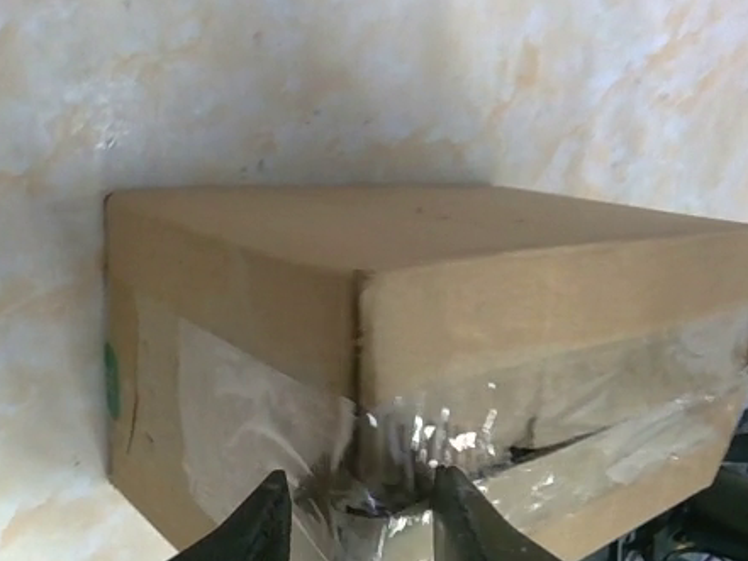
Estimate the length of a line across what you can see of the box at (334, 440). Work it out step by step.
Physical size ≈ 19.8 cm
Edges: (112, 440), (726, 440)
Size in pixels = 726 - 112 = 614 px
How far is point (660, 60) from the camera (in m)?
0.371
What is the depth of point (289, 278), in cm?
14.3
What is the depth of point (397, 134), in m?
0.275
